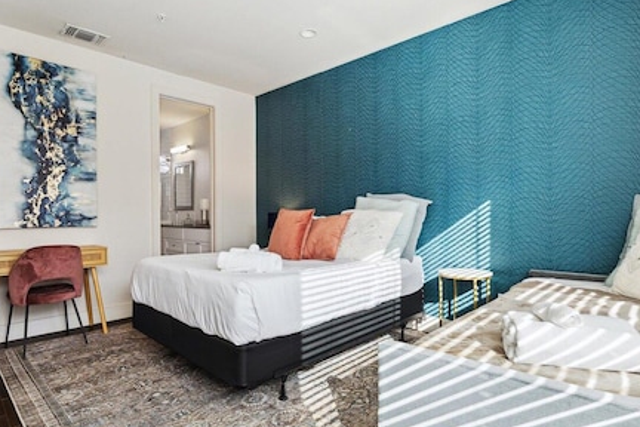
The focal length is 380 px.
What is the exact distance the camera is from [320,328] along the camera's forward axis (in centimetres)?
242

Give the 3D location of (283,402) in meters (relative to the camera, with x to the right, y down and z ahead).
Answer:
(-0.22, 1.09, 2.16)

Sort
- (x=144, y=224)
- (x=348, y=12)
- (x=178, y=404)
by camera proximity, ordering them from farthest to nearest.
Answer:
(x=144, y=224)
(x=348, y=12)
(x=178, y=404)

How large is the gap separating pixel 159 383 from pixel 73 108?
9.28 feet

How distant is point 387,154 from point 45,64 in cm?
339

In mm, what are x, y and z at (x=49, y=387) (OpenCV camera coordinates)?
(-1737, 1115, 2352)

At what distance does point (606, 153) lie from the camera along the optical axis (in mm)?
2671

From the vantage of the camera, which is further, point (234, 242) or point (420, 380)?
point (234, 242)

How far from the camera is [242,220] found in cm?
526

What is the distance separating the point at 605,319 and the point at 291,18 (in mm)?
3057

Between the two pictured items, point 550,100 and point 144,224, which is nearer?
point 550,100

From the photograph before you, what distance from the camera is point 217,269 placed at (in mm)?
2607

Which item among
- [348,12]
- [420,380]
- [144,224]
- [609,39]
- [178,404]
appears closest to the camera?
[420,380]

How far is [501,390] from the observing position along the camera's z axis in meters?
0.94

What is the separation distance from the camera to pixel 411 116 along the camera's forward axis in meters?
3.72

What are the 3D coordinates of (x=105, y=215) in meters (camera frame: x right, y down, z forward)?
(-2.26, 0.02, 3.92)

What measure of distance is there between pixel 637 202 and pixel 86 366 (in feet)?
12.7

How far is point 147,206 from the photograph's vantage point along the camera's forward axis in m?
4.23

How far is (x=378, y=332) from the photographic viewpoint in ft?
9.59

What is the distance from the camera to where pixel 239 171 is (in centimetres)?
522

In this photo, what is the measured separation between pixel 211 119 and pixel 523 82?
3580 mm

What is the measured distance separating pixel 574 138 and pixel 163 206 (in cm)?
635

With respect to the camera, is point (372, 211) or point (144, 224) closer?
point (372, 211)
